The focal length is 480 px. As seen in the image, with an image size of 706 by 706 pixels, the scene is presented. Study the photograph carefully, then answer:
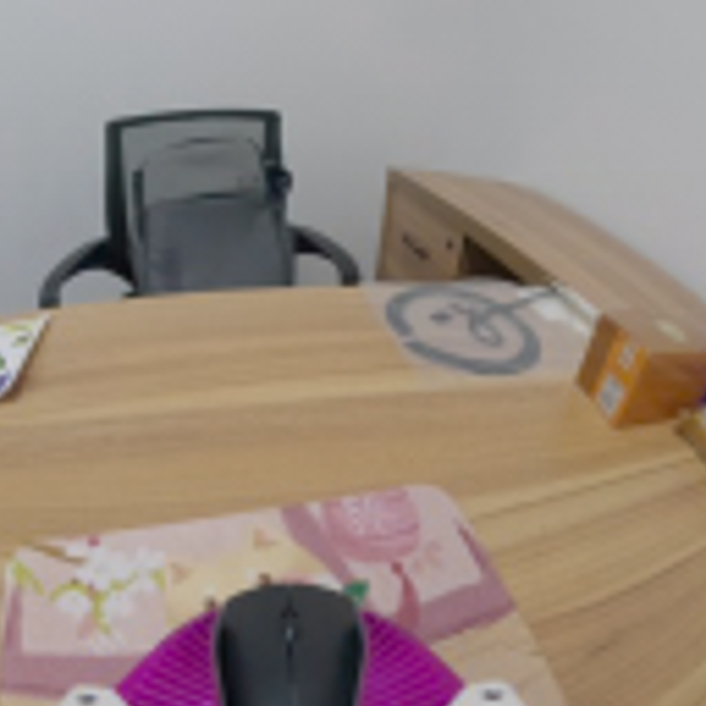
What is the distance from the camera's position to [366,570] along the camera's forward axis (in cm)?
22.3

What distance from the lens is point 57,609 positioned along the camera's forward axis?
0.173 metres

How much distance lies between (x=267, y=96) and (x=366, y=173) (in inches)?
16.22

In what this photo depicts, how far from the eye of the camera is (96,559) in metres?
0.202

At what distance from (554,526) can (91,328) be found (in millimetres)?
404

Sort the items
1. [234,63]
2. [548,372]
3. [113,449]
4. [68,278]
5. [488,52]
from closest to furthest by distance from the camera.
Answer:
1. [113,449]
2. [548,372]
3. [68,278]
4. [234,63]
5. [488,52]

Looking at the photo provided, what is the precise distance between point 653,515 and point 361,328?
0.294 meters

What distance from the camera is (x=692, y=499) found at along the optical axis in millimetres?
306

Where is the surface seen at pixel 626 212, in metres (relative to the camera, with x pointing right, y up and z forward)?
(0.687, 0.379, 1.030)

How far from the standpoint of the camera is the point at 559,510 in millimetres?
280

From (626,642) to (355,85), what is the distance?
1546 mm

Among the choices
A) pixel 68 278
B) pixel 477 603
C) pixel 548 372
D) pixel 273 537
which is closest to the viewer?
pixel 477 603

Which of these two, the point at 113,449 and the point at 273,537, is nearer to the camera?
the point at 273,537

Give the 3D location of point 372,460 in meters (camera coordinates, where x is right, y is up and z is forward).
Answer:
(0.013, -0.066, 0.297)

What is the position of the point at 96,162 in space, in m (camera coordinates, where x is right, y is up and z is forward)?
(-0.755, 0.623, 1.253)

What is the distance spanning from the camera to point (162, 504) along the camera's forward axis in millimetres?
244

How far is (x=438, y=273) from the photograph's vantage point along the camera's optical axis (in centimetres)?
102.6

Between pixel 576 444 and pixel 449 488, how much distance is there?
0.128 meters

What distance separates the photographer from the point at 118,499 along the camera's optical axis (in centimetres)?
24.1

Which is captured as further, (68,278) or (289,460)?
(68,278)

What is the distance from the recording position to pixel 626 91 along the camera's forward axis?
3.021ft

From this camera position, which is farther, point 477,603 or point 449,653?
point 477,603

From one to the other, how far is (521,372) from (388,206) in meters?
0.928
